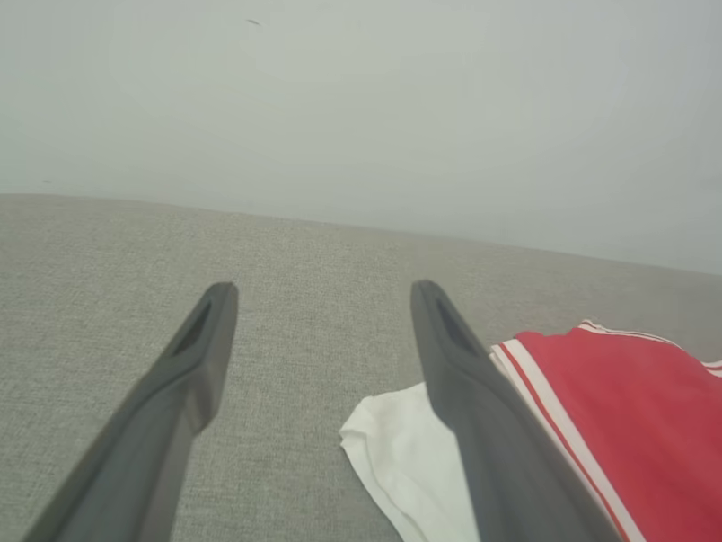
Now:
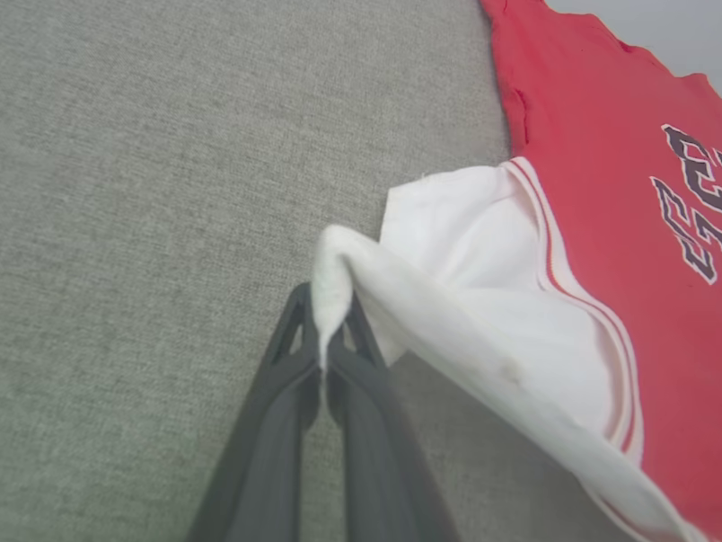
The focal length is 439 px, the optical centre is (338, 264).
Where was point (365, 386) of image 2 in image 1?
moved
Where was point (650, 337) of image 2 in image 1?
out of view
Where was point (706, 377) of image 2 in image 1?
out of view
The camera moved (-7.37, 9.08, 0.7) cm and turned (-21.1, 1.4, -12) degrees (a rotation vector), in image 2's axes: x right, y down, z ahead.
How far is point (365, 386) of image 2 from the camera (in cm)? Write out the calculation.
In image 1: it moved, so can't triangulate
Estimated depth ≈ 7.2 cm
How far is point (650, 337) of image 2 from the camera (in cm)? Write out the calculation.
In image 1: out of view, so can't triangulate
Estimated depth ≈ 18.0 cm
